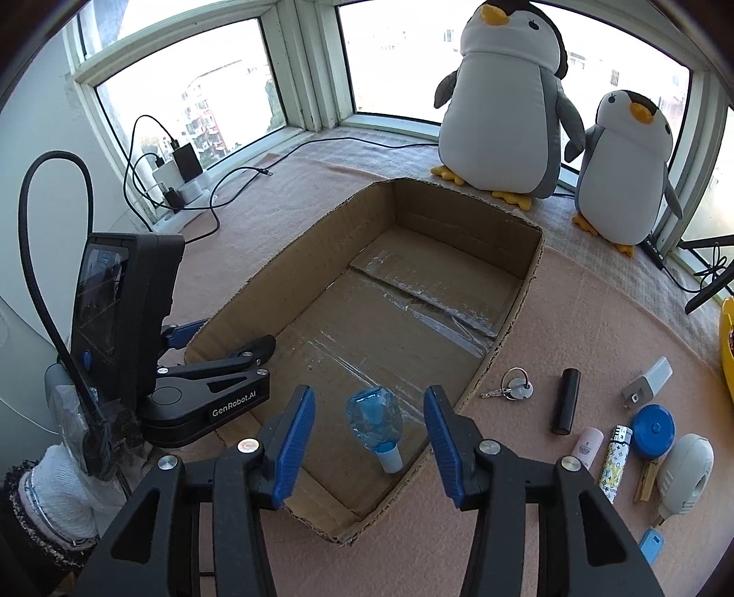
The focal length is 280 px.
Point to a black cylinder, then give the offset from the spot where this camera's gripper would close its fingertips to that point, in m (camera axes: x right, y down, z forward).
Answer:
(567, 402), offset (0.147, 0.025, 0.038)

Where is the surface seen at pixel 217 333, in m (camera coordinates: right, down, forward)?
(-0.114, 0.010, 0.193)

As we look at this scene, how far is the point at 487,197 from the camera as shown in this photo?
0.331 metres

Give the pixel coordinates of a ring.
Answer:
(512,391)

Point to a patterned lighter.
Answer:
(615, 457)

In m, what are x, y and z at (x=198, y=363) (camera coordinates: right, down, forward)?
(-0.107, 0.028, 0.154)

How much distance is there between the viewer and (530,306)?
0.231 metres

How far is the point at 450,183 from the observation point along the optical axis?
14.04 inches

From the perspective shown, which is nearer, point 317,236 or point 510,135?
point 317,236

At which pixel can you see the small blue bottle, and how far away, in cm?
[374,420], 14.1 cm

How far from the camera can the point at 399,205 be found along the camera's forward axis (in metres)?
0.282

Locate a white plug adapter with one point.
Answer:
[649, 381]

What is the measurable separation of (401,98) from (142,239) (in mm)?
566

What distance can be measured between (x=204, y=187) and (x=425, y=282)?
0.429m

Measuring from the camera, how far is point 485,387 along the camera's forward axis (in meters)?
0.198

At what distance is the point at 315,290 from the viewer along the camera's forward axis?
0.257 meters

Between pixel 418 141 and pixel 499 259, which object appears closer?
pixel 499 259

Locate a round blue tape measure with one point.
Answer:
(654,430)

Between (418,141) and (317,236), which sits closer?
(317,236)

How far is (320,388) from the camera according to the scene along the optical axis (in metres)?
0.209

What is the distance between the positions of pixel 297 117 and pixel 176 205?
0.342 meters

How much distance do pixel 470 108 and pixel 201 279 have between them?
0.398 meters

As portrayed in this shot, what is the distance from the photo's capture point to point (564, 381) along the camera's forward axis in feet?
0.587
